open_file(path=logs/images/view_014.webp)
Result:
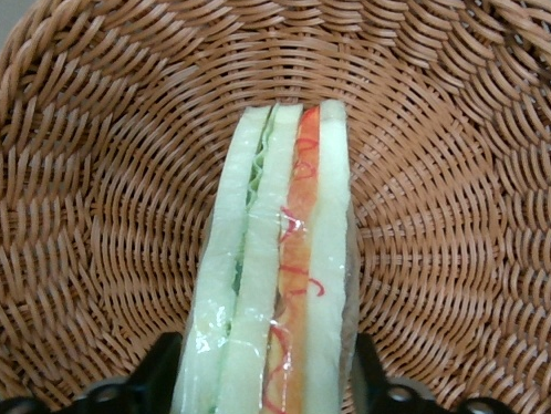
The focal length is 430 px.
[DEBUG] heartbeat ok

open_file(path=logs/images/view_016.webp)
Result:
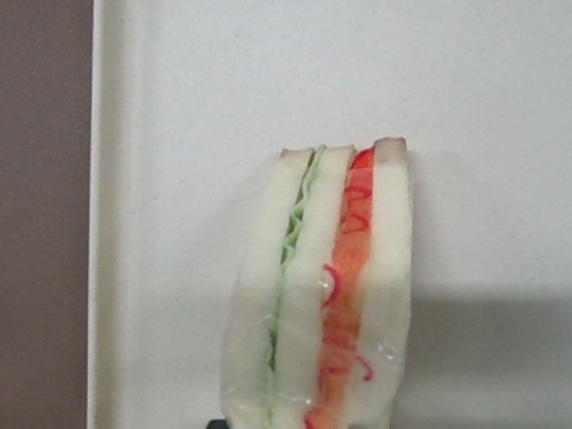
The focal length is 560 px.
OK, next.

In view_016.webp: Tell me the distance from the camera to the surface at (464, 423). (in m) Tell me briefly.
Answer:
Approximately 0.203 m.
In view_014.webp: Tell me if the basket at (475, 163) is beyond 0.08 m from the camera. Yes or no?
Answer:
yes
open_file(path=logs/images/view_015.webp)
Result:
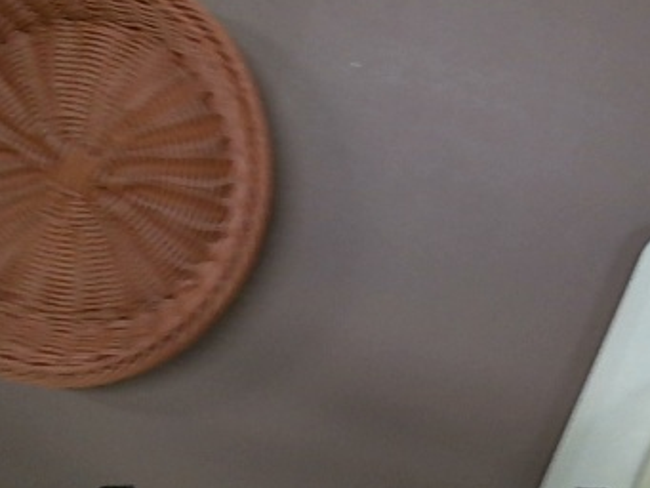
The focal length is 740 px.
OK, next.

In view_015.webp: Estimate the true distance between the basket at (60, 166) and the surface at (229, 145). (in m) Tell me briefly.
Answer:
About 0.131 m, straight-line.
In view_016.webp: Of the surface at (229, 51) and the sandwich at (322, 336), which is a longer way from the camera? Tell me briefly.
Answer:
That's the surface at (229, 51).
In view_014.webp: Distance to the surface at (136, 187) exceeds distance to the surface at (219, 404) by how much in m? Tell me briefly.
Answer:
Depth difference is 0.105 m.
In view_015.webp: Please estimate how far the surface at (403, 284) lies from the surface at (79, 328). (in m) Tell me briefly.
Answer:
Close to 0.235 m.
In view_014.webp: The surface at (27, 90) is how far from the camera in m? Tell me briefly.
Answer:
Its depth is about 0.187 m.
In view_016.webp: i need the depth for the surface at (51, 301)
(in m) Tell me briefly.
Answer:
Roughly 0.224 m.
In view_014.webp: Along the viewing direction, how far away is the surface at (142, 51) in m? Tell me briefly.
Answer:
0.200 m.
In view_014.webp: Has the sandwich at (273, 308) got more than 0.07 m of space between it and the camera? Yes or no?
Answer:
yes
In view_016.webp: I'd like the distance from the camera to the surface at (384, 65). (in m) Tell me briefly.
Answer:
About 0.205 m.
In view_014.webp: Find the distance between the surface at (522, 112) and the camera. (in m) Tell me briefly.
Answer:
Close to 0.175 m.
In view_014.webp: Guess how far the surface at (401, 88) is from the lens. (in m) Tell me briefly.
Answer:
It's about 0.200 m away.
